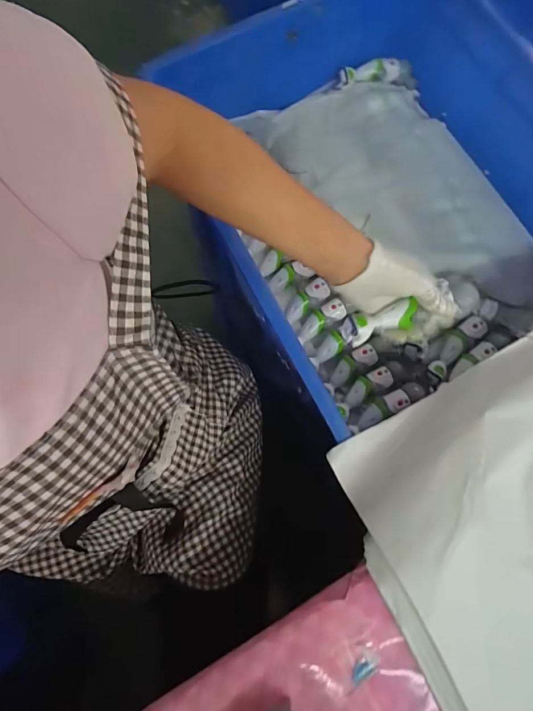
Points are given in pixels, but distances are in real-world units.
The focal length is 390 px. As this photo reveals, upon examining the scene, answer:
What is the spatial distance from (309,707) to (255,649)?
56 millimetres

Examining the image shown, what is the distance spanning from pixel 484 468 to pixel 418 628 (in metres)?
0.143

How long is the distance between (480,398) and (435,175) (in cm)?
43.4

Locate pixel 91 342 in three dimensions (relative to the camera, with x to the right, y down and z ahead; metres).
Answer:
(-0.094, -0.007, 0.208)

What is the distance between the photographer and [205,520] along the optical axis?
17.46 inches

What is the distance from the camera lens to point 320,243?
359 millimetres

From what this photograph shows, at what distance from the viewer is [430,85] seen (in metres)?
0.633

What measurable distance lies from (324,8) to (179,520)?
71.7 centimetres

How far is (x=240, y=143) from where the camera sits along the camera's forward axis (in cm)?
32.2

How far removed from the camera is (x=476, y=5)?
513 mm

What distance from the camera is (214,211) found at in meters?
0.364

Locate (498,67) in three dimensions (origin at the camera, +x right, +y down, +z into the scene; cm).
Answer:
(32.5, -40.3, 54.5)

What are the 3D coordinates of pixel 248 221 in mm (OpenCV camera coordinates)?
(-17, -124, 362)

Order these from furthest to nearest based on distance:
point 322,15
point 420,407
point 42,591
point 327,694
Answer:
1. point 42,591
2. point 322,15
3. point 420,407
4. point 327,694

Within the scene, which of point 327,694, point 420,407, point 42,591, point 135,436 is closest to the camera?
point 135,436

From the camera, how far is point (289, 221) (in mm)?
356

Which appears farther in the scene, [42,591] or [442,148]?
[42,591]

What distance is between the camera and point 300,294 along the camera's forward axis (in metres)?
0.595

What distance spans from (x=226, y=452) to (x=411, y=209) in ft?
1.560

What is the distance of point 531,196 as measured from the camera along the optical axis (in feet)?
1.990

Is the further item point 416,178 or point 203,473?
point 416,178

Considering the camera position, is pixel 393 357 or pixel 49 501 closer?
pixel 49 501

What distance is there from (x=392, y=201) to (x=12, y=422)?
24.20 inches
